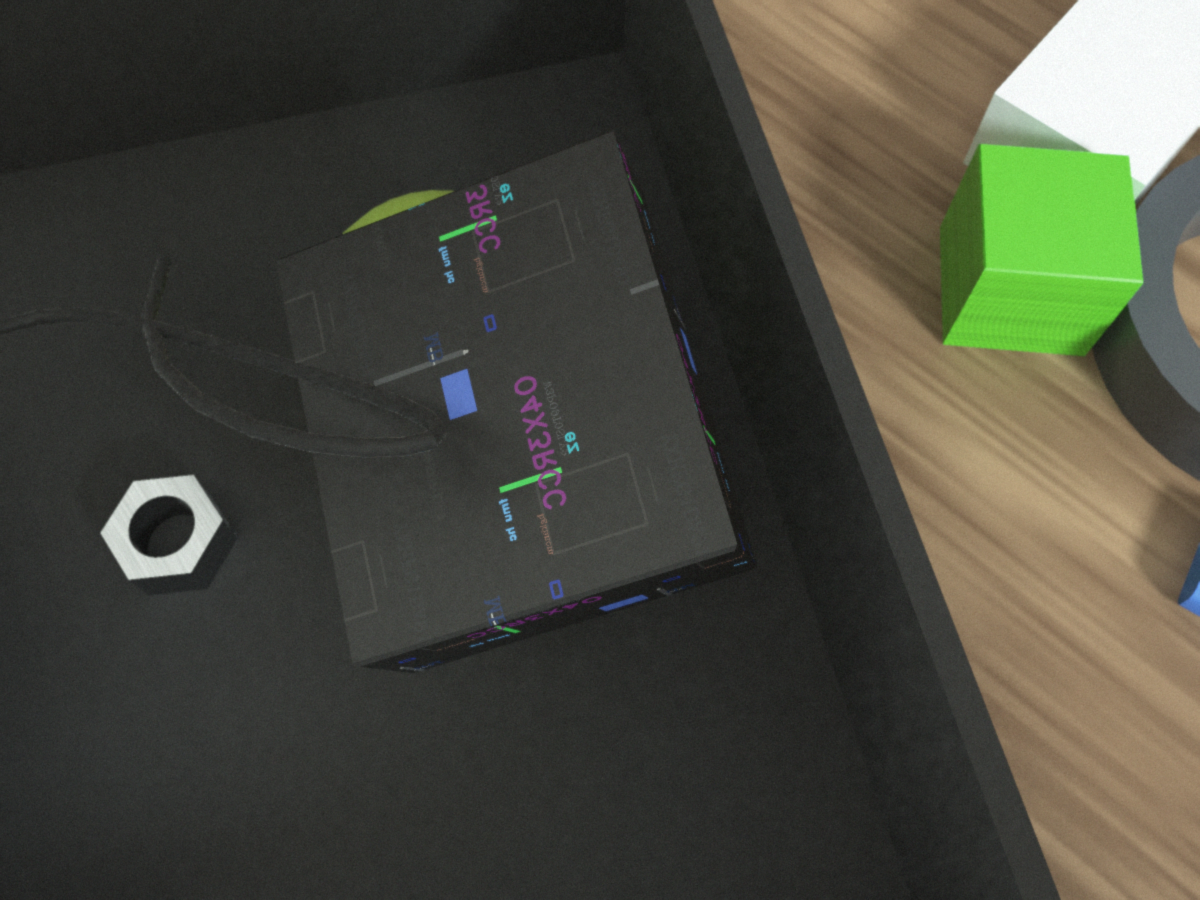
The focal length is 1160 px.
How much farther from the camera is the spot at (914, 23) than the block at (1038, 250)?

8.1 cm

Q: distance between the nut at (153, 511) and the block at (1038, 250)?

23.2 cm

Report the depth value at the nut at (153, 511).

29.3 cm

